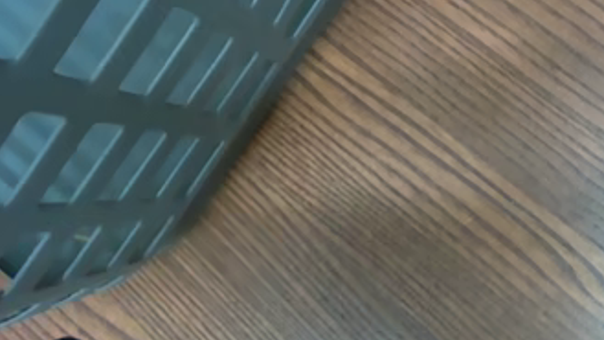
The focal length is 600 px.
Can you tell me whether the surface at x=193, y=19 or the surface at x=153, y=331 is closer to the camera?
The surface at x=193, y=19
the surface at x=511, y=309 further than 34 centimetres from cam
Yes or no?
No
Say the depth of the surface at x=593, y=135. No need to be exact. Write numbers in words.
Twenty-three centimetres
